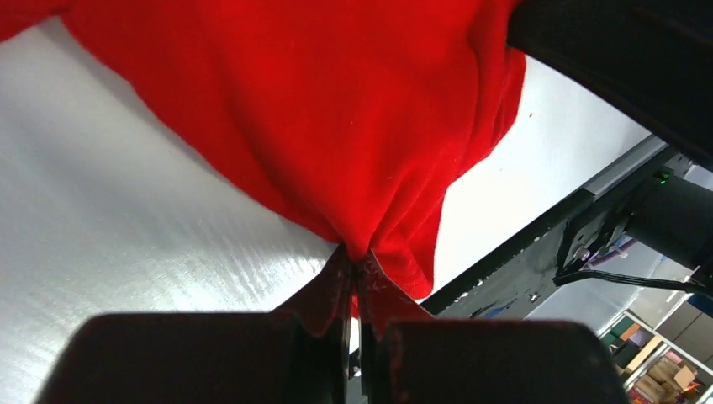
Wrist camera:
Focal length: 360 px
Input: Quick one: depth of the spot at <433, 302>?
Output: 9.1 inches
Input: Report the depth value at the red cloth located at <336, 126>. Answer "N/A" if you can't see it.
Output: 4.4 inches
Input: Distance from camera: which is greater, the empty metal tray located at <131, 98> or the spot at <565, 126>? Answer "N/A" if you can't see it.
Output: N/A
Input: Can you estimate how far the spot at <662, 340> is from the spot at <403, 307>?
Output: 119.8 inches
